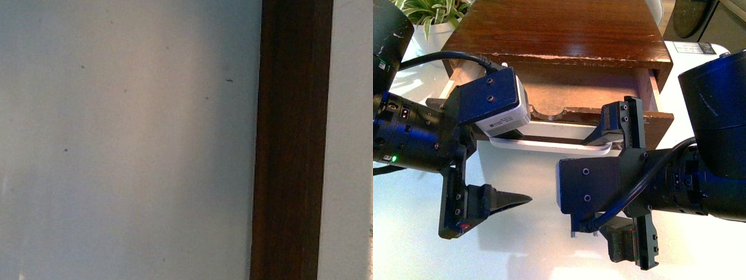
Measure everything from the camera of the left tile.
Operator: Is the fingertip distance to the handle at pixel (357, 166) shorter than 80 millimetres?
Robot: yes
